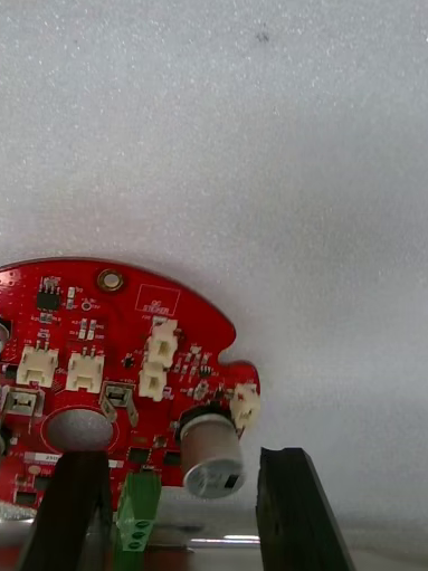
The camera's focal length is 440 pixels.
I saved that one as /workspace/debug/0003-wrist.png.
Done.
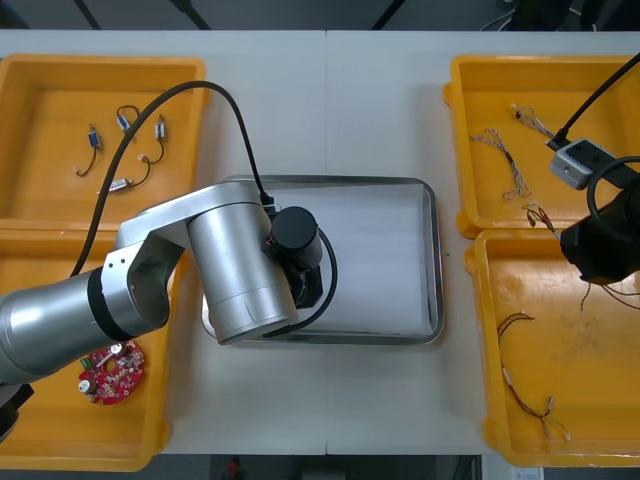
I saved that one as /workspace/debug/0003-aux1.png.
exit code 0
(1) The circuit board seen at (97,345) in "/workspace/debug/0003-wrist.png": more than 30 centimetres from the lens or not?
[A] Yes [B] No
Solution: B
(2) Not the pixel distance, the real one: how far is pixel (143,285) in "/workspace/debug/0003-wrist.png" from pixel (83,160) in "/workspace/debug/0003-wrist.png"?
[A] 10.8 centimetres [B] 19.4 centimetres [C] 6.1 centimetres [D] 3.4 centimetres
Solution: D
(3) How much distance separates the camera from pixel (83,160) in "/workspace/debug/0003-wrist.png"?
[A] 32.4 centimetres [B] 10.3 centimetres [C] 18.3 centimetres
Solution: B
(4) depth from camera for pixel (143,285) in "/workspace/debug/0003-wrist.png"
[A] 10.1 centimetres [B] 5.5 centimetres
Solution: A
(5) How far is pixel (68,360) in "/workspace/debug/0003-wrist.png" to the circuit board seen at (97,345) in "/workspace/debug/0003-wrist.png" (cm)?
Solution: 0.8 centimetres.
